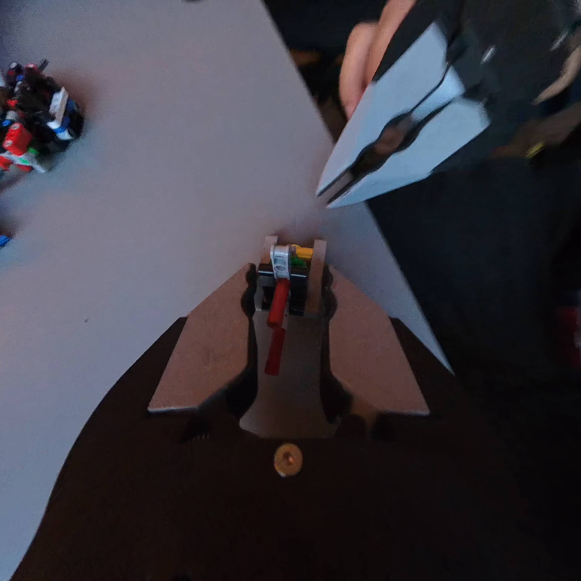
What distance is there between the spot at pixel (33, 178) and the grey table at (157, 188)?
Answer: ~10 centimeters
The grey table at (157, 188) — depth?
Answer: ~19 centimeters
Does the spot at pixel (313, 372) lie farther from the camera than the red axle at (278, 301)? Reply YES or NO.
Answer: YES
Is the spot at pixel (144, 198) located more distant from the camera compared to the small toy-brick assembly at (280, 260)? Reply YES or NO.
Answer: YES
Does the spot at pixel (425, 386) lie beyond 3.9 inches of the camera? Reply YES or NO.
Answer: NO
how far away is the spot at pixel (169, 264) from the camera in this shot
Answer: ~17 centimeters
